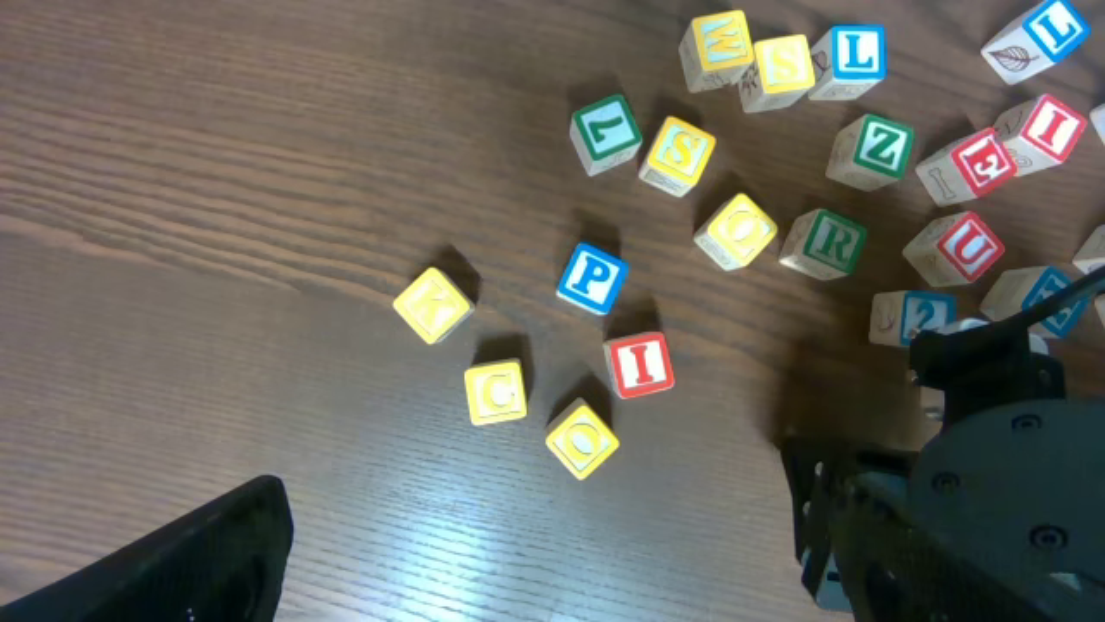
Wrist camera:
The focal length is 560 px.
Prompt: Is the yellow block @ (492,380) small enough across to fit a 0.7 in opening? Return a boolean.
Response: False

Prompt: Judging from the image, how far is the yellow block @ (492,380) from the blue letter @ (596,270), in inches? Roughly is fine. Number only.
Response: 3

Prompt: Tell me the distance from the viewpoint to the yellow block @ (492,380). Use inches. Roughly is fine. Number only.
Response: 12

